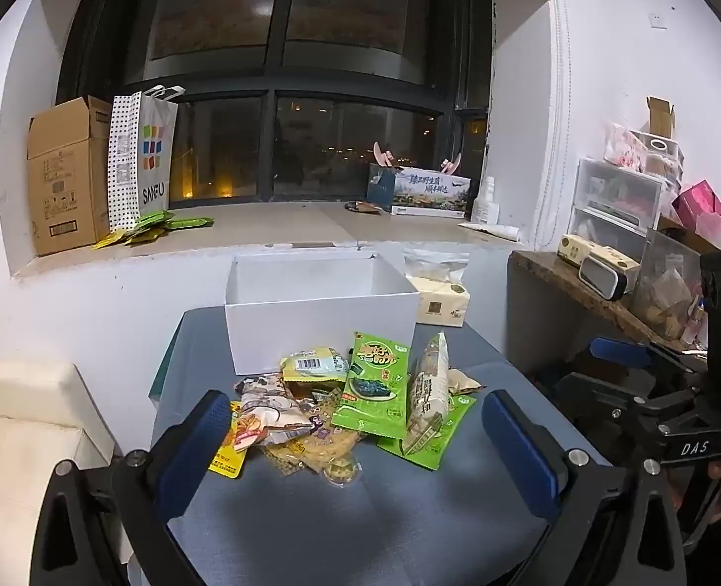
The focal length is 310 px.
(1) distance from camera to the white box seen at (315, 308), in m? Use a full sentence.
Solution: The white box seen at (315, 308) appears at a camera distance of 0.409m.
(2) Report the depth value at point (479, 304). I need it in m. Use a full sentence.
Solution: From the lens, point (479, 304) is about 0.846m away.
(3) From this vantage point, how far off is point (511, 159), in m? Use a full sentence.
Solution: The photo places point (511, 159) at a depth of 0.832m.
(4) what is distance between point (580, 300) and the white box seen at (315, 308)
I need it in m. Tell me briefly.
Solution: Straight-line distance, point (580, 300) to the white box seen at (315, 308): 0.600m.
